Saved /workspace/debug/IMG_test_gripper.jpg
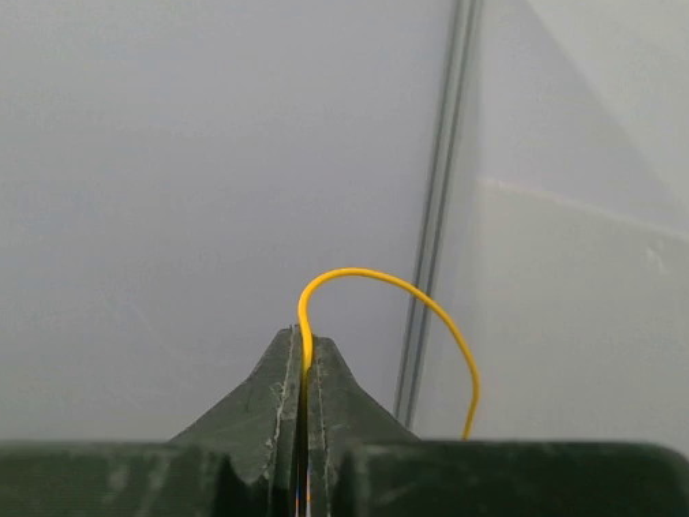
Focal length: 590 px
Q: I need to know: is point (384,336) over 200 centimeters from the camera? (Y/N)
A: N
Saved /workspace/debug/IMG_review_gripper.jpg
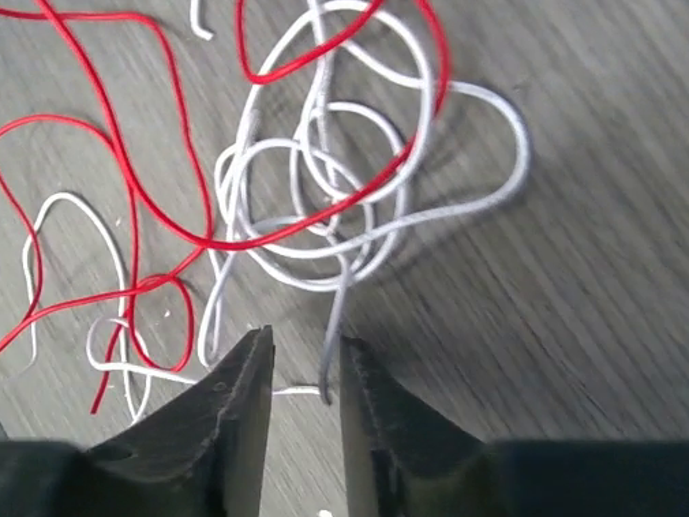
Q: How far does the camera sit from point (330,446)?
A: Point (330,446) sits about 16.6 centimeters away.
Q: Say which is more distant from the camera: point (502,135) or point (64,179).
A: It would be point (64,179).
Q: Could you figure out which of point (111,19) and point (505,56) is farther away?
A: Probably point (111,19).
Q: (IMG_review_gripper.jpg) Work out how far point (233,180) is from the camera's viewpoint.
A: It's about 15.5 centimeters away.
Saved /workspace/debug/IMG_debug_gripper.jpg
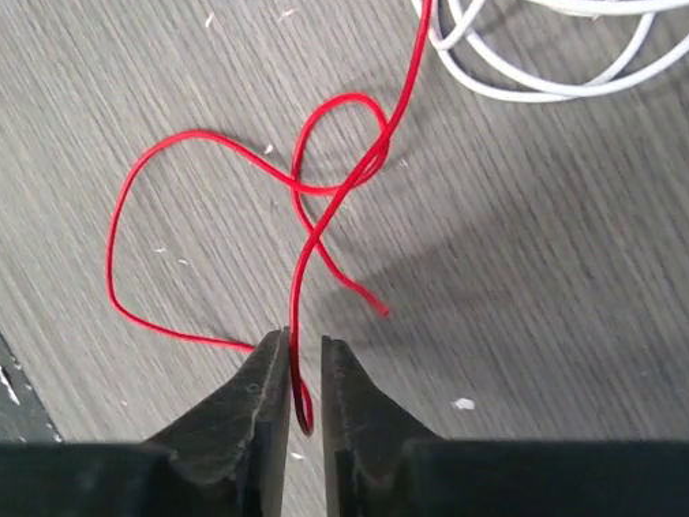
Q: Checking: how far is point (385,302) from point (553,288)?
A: About 4.1 centimeters, straight-line.
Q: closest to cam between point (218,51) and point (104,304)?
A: Point (218,51).
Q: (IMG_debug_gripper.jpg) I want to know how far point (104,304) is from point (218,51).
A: Around 10.4 centimeters.
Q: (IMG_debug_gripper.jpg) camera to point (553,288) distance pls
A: Looks like 12.8 centimeters.
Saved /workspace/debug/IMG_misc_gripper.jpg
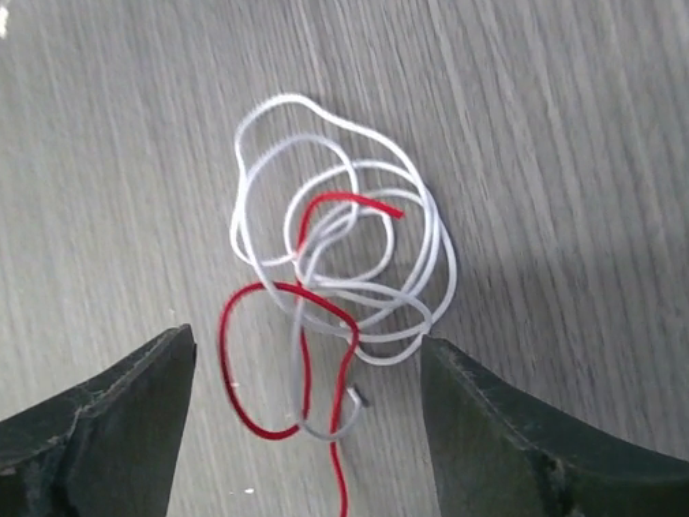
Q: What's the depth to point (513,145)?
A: Estimated at 15.1 centimeters.
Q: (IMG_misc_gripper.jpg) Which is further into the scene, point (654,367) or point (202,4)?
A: Point (202,4), I'd say.
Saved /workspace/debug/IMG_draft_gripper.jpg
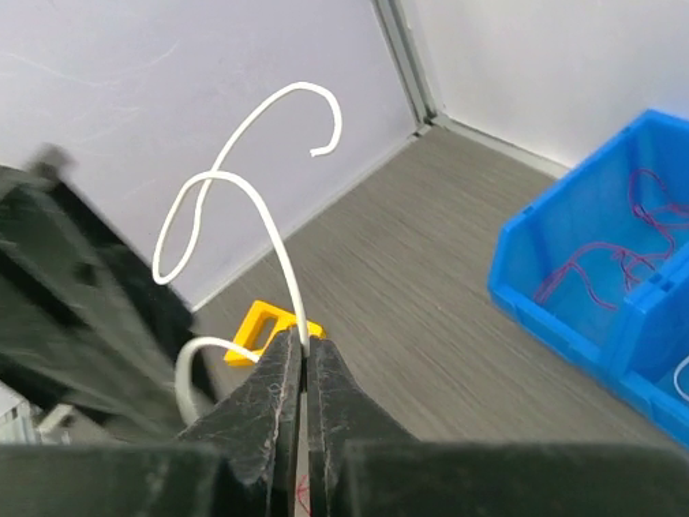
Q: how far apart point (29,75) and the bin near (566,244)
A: 64.0 centimeters or so.
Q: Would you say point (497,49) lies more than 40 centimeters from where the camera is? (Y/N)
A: Y
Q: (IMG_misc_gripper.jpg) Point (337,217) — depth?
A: Its depth is about 17.1 centimeters.
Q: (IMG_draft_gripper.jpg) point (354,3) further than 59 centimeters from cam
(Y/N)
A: Y
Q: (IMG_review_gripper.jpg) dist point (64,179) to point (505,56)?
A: ~15.8 centimeters
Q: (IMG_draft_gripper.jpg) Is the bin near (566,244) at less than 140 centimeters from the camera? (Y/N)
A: Y
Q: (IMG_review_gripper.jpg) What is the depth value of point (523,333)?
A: Roughly 12.6 centimeters.
